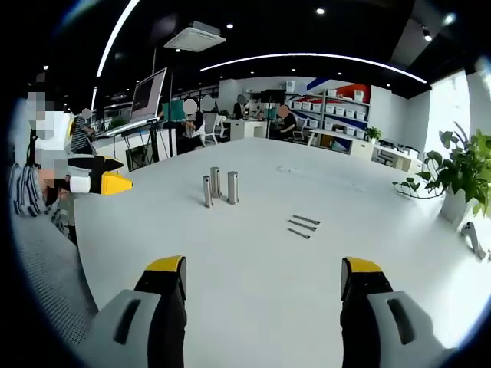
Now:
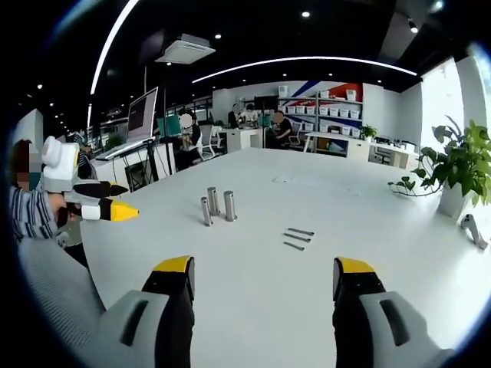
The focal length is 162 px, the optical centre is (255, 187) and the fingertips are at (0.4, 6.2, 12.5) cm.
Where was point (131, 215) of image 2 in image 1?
[124, 188]
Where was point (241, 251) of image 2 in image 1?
[242, 236]
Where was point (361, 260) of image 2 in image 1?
[369, 259]
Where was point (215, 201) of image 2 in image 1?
[217, 181]
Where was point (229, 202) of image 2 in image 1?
[233, 183]
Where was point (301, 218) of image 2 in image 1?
[306, 208]
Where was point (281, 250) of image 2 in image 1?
[285, 237]
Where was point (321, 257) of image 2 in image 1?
[326, 247]
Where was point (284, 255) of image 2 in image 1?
[288, 243]
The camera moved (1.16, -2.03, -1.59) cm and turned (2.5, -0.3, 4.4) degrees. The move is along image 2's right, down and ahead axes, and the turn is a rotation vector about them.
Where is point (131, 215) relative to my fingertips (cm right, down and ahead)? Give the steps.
Match in image 1: (124, 188)
Lens distortion: too large to triangulate
Estimated depth: about 18.1 cm
Right of the camera: about -17.9 cm
Down from the camera: about 4.0 cm
Offset = (right, down, depth) - fingertips = (-17.9, 4.0, 18.1) - (0.4, 6.2, 12.5) = (-18.3, -2.2, 5.6) cm
If I closed now, would that point be between the fingertips? no
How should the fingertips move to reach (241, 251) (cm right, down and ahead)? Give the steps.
Match in image 1: (242, 236)
Lens distortion: small
With the camera's turn undone = (242, 236) rotated by (-2.5, 0.3, -4.4) degrees = (247, 245)
Disparity in x = 247 - 241 = 6 px, too small to triangulate
Estimated depth: about 25.9 cm
Right of the camera: about -2.4 cm
Down from the camera: about 10.9 cm
Offset = (right, down, depth) - fingertips = (-2.4, 10.9, 25.9) - (0.4, 6.2, 12.5) = (-2.8, 4.7, 13.4) cm
If I closed now, would that point be between the fingertips? no
